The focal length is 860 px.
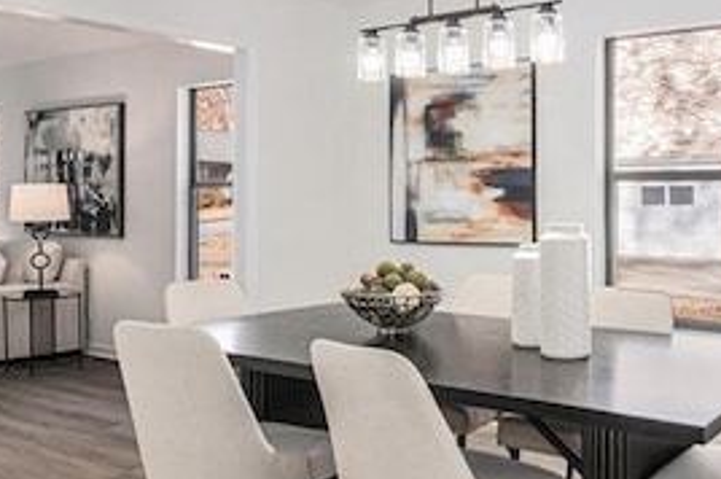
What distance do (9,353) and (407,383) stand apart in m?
5.63

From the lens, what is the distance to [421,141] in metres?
5.01

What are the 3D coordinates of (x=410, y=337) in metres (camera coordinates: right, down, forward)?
(0.18, 0.33, 2.88)

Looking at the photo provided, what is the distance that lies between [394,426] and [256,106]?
3.22m

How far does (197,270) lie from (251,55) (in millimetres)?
2347

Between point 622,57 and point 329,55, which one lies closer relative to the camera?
point 622,57

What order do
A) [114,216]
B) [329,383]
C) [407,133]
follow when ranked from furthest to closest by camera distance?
[114,216] → [407,133] → [329,383]

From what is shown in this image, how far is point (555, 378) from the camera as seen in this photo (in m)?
2.15

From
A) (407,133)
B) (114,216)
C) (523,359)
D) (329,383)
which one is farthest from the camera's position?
(114,216)

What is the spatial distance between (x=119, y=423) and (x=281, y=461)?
2.85 metres

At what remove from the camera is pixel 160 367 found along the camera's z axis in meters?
2.40

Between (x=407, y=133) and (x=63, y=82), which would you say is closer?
(x=407, y=133)

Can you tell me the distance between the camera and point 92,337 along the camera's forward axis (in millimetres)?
7377

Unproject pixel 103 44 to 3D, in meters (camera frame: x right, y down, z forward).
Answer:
(-1.89, -1.50, 7.16)

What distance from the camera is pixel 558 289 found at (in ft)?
7.89

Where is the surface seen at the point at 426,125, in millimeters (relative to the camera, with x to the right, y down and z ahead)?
(399, -658, 4979)

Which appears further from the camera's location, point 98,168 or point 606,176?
point 98,168

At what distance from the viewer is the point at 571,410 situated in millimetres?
1856

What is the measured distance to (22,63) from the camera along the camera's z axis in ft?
26.4

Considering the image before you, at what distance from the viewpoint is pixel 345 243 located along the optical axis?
540 cm

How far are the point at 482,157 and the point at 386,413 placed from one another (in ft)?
9.54

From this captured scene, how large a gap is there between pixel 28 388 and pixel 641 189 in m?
4.24

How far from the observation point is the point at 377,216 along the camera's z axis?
524 centimetres
